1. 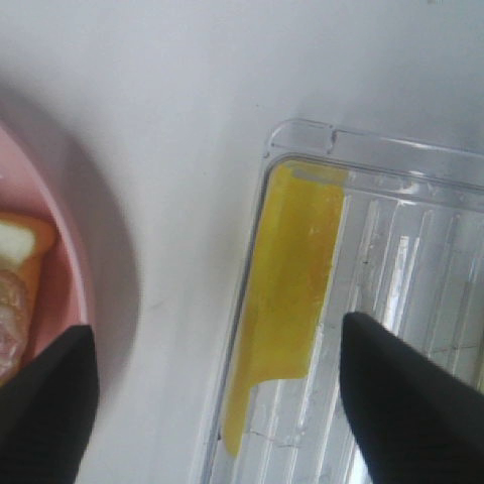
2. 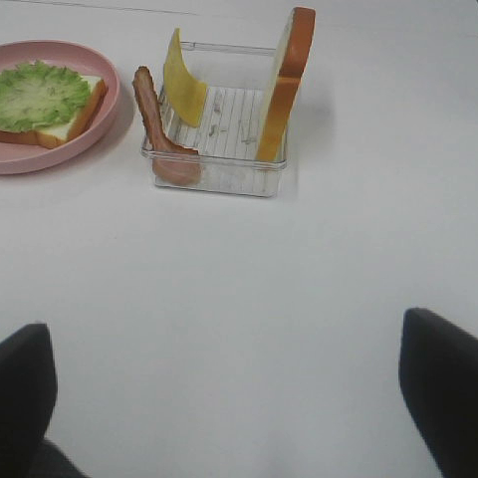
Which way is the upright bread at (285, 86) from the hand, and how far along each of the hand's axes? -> right by 6.2 cm, up by 2.8 cm and forward by 33.8 cm
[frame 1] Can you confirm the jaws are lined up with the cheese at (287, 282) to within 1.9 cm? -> no
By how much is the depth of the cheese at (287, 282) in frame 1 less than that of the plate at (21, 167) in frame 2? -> 27.3 cm
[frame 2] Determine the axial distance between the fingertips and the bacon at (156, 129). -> about 35.5 cm
